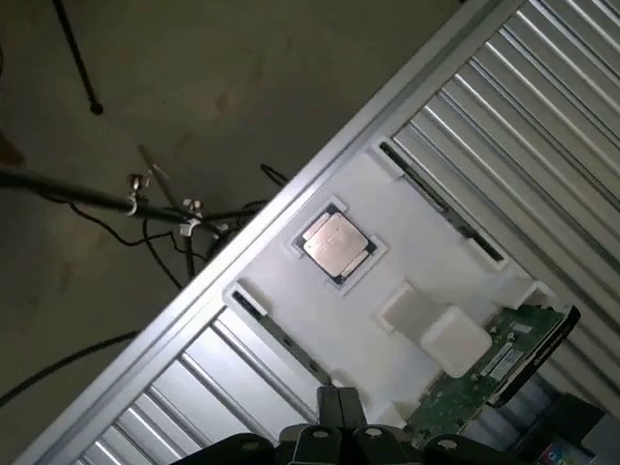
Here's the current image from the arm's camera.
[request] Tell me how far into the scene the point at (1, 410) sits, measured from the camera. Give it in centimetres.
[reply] 119.1 cm
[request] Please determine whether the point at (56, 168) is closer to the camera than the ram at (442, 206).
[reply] Nope
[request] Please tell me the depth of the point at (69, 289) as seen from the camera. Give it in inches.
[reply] 47.8 in
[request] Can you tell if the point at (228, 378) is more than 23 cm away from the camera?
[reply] Yep
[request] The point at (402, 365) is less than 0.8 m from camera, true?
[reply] Yep
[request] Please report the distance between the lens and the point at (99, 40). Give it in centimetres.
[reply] 126.9 cm
